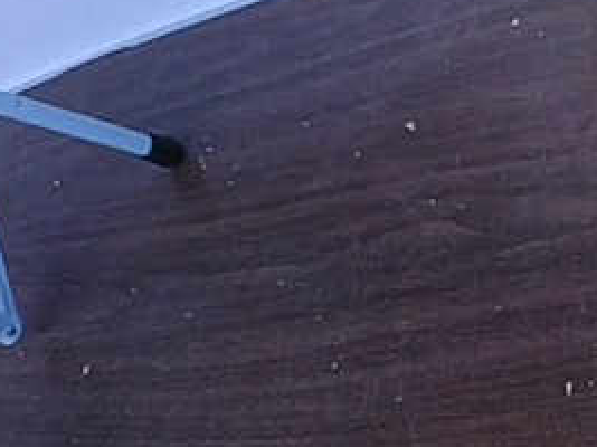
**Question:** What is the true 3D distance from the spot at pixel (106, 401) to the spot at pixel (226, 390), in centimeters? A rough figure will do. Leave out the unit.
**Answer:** 8

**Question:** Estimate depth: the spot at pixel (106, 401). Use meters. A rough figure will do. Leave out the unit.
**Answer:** 0.40

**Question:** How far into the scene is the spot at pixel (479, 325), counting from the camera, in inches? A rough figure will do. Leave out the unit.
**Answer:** 12

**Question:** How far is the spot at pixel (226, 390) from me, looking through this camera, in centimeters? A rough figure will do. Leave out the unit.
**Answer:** 36

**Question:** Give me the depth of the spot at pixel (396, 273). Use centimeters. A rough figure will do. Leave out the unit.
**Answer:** 35

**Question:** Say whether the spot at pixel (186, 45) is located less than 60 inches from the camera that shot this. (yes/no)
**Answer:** yes

